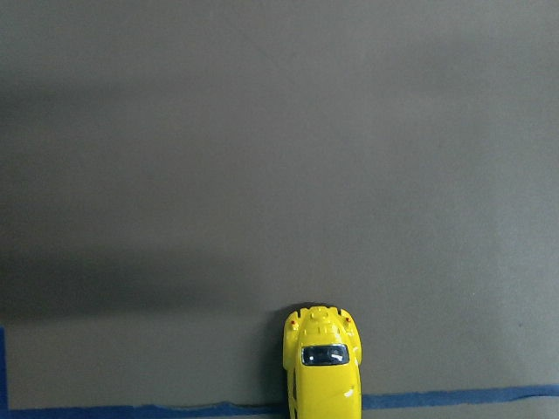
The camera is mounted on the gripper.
**depth from camera for the spot at (195, 38)
Measure in m.**
0.259

**Please tell me the depth of the spot at (458, 138) as seen from the camera. Measure in m.**
0.263

**How far is the spot at (56, 230) away from the spot at (417, 44)? Measure in m.**
0.261

